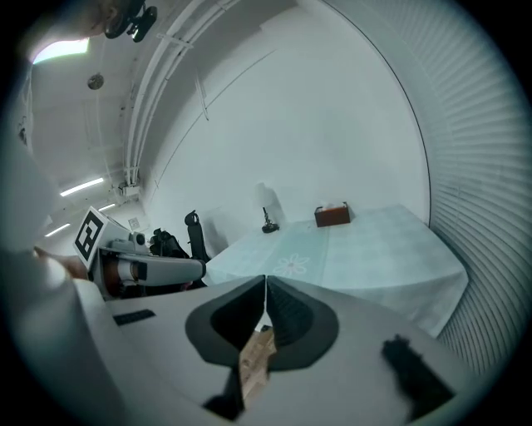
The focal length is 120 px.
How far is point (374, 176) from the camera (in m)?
0.613
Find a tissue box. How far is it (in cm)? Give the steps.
Pixel: (332, 215)
Opposite edges: (315, 217), (349, 212)
Span in the image = sqrt((349 - 315)^2 + (217 - 212)^2) = 34 px
True span: about 19.8 cm
Depth = focal length * true span / span in the image = 120 * 19.8 / 34 = 69.9 cm
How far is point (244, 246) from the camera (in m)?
0.849
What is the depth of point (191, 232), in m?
1.405
